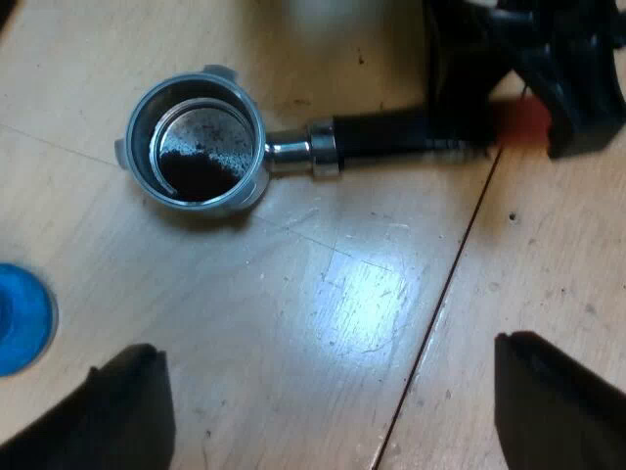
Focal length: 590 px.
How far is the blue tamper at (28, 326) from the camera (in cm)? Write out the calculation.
Actual size ~ 4.2 cm
Edges: (28, 269), (28, 365)
Size in pixels = 365 - 269 = 96 px
Distance from the camera = focal length * actual size / size in pixels = 590 * 4.2 / 96 = 25.8 cm
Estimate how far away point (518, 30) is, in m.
0.195
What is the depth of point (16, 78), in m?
0.296
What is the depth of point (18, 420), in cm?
26.3
